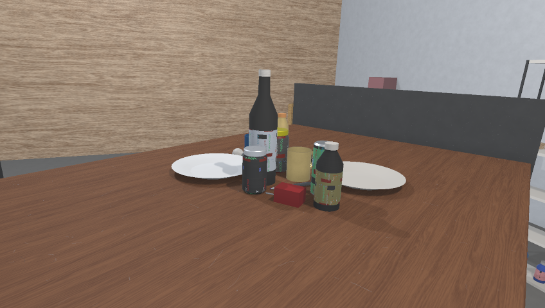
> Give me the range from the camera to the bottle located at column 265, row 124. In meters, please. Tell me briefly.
Its depth is about 0.776 m.
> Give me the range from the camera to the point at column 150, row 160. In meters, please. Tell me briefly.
Its depth is about 1.004 m.
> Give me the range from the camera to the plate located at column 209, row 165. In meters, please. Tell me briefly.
Its depth is about 0.961 m.
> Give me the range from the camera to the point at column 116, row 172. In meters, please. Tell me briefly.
Its depth is about 0.880 m.
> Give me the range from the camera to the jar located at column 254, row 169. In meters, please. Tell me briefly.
Its depth is about 0.740 m.
